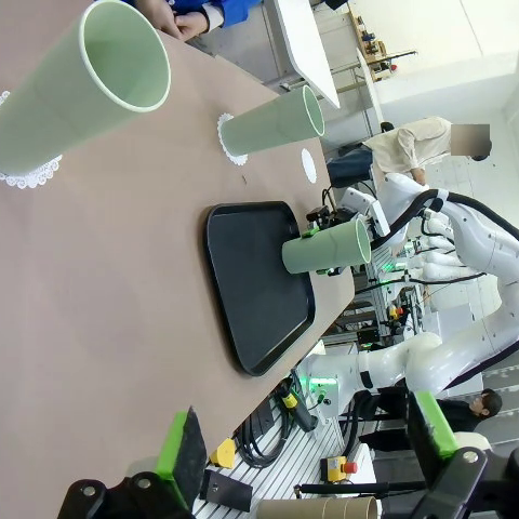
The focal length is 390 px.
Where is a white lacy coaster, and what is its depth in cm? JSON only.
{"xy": [37, 177], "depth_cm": 28.2}
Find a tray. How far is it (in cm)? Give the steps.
Pixel: (267, 303)
Endpoints: (243, 205), (280, 356)
Size in the image = sqrt((280 - 243)^2 + (356 - 205)^2) = 155 px
Actual size: about 26.1 cm
Depth = focal length * actual size / size in the image = 390 * 26.1 / 155 = 65.7 cm
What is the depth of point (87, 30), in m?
0.203
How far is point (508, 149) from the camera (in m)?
4.227
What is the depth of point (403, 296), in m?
2.763
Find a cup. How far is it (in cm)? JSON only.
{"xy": [109, 67], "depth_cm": 24.4}
